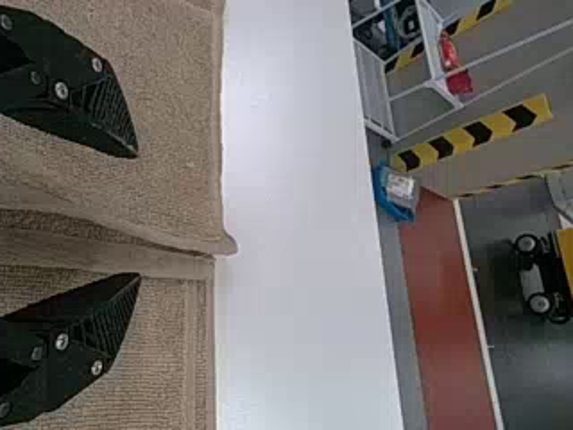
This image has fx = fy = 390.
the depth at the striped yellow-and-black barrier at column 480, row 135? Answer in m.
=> Approx. 1.95 meters
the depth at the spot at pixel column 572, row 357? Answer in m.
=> Approx. 4.02 meters
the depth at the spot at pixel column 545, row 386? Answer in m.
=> Approx. 3.24 meters
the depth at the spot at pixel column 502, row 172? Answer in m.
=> Approx. 2.36 meters
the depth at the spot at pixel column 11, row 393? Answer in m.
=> Approx. 0.12 meters
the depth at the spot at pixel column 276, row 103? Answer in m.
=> Approx. 0.36 meters
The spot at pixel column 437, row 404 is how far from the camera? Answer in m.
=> Approx. 2.04 meters
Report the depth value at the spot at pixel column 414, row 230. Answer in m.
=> Approx. 2.33 meters
